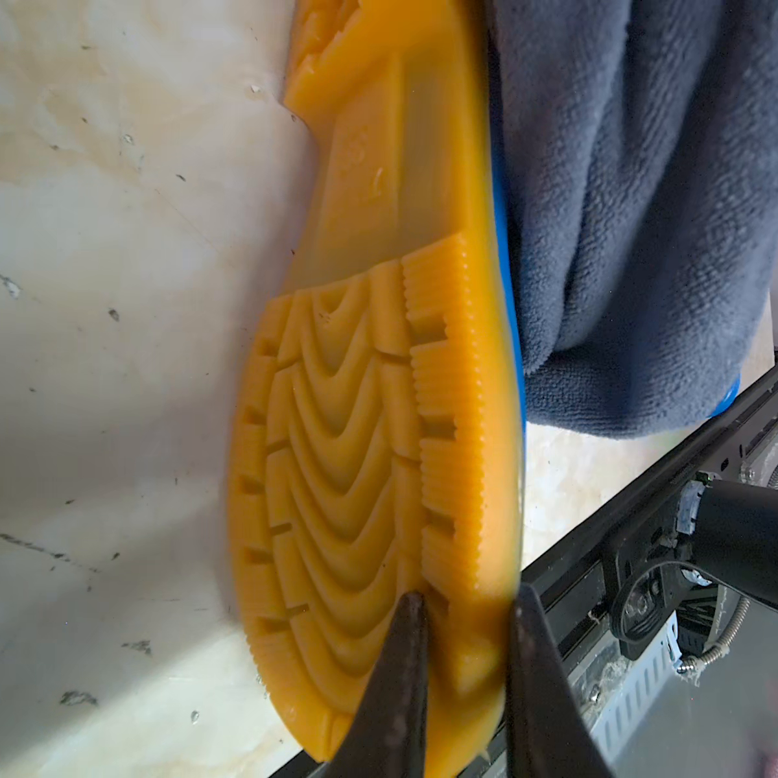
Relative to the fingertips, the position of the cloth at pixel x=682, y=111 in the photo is higher.
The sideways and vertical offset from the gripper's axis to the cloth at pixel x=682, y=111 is 1.5 inches right and 3.6 inches up.
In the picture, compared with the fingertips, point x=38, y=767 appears lower.
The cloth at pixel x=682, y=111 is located 4.1 inches from the end effector's fingertips.
